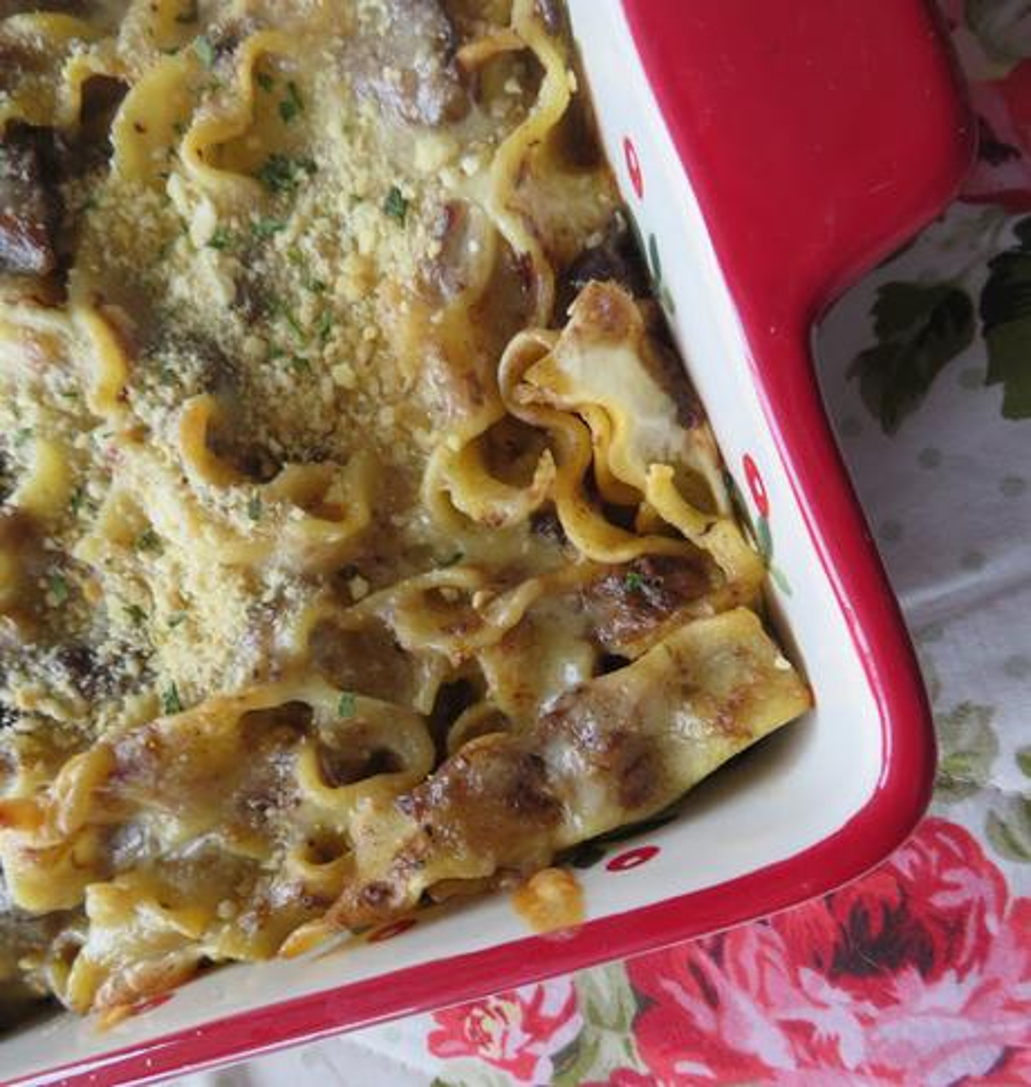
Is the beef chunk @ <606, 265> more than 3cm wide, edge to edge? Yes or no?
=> No.
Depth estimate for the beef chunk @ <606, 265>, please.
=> 45.9cm.
